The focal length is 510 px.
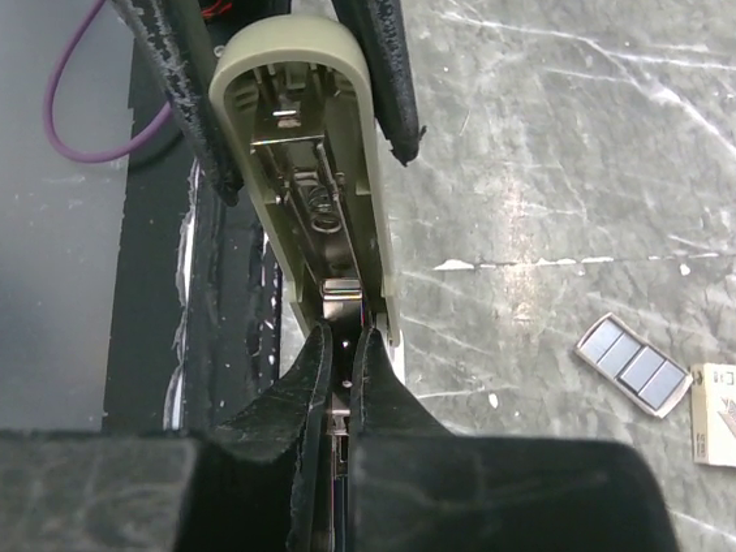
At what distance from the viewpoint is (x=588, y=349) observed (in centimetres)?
30.4

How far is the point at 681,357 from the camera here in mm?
300

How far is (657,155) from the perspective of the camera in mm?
334

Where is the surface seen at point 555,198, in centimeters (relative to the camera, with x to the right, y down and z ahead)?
(12.3, -5.1, 33.6)

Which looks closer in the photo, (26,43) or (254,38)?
(254,38)

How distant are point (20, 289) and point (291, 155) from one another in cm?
36.4

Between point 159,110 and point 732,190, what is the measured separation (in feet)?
1.321

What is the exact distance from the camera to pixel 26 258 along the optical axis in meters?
0.377

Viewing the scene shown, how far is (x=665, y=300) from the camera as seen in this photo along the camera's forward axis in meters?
0.310

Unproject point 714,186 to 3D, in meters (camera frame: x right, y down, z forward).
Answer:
(0.220, -0.057, 0.323)

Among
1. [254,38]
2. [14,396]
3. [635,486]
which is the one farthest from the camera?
[14,396]

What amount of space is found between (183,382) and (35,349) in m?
0.116

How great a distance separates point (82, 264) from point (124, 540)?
390 millimetres

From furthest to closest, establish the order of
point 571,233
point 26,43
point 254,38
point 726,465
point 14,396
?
point 26,43 > point 14,396 > point 571,233 > point 726,465 > point 254,38

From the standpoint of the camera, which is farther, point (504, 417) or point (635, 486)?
point (504, 417)

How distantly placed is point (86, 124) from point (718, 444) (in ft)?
1.562

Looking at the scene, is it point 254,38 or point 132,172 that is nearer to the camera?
point 254,38

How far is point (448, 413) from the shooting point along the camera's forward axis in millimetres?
310

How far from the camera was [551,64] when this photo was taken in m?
0.361

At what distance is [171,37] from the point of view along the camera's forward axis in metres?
0.085

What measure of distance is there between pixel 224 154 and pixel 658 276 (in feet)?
0.984

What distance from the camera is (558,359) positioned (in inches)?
12.19

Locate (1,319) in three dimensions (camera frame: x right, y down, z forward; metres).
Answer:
(-0.265, 0.032, 0.367)
